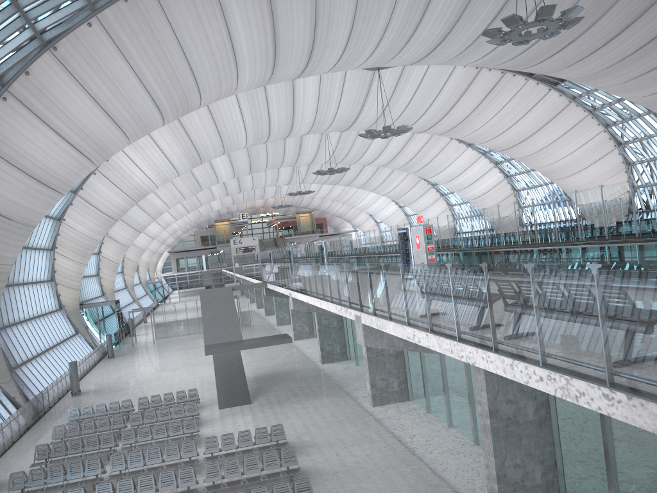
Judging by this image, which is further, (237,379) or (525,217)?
(237,379)

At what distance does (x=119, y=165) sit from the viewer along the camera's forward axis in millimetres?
40844

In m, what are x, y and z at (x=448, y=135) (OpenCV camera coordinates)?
(11.39, -10.60, 54.15)

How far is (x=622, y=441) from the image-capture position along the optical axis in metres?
11.1

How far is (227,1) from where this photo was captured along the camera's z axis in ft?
77.5

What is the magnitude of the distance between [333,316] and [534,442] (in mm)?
20017

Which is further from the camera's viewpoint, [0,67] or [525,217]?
[0,67]

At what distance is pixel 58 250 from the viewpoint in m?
41.5

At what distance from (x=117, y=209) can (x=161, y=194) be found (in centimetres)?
1647

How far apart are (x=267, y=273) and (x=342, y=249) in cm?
1037

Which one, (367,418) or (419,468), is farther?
(367,418)

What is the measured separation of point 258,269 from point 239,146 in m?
17.6

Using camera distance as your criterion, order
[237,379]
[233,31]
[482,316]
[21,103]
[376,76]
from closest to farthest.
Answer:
[482,316], [21,103], [233,31], [237,379], [376,76]

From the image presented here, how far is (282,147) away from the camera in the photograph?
62.2 meters

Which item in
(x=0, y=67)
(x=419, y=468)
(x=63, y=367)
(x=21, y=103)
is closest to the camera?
(x=419, y=468)

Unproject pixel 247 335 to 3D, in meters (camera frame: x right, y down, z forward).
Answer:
(-6.73, 7.43, 47.55)

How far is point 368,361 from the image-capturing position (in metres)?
22.8

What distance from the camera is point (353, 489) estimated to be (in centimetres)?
1511

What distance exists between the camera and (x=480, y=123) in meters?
50.1

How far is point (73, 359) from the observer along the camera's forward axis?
38978 mm

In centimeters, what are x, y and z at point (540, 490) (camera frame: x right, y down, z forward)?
(494, 569, 1325)

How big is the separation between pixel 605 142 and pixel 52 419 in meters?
46.9

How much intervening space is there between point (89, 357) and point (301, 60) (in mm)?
25646
